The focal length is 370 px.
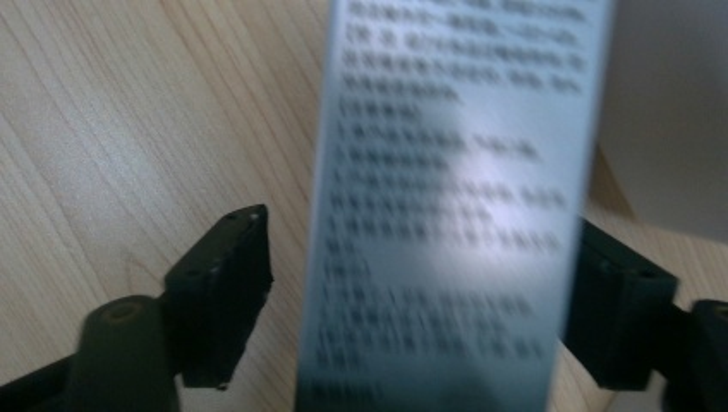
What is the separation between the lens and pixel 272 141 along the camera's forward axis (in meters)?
0.132

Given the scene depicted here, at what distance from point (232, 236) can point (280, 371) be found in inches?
3.20

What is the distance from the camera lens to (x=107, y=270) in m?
0.134

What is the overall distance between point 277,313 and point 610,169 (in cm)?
13.3

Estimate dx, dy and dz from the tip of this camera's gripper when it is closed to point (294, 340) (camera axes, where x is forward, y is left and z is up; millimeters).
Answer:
(26, 34, -42)

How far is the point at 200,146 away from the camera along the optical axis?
5.17 inches

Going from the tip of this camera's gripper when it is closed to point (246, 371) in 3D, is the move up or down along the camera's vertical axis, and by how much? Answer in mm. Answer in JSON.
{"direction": "down", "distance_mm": 54}

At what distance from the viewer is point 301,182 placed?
0.133 meters

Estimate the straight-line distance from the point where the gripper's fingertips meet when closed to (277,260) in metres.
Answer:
0.048

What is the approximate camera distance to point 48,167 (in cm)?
13.1

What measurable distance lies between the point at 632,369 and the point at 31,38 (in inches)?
7.80

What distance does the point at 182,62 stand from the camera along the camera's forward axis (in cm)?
12.9

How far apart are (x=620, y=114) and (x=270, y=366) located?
0.484ft

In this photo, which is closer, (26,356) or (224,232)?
(224,232)

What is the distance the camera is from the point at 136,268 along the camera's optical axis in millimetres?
135

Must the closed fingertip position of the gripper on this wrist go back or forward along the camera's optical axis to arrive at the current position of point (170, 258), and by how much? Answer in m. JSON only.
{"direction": "forward", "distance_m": 0.022}

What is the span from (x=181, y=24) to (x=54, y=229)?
8.6cm

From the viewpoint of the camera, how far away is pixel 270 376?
5.50 inches

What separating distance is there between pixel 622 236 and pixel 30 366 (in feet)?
0.742

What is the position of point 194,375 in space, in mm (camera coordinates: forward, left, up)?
(72, 32, -32)

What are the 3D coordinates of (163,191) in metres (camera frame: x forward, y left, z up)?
(0.132, 0.071, 0.006)

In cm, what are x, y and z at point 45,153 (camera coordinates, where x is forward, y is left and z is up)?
(13.0, 11.2, 1.9)

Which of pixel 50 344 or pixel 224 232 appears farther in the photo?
pixel 50 344

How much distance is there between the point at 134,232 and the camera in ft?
0.437

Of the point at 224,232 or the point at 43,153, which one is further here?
the point at 43,153
